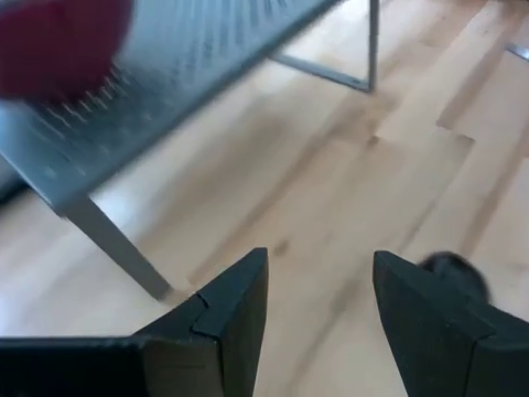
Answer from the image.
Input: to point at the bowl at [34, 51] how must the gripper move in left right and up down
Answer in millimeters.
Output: left: 133 millimeters and up: 65 millimeters
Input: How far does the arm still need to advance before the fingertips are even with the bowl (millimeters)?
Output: 87 millimeters
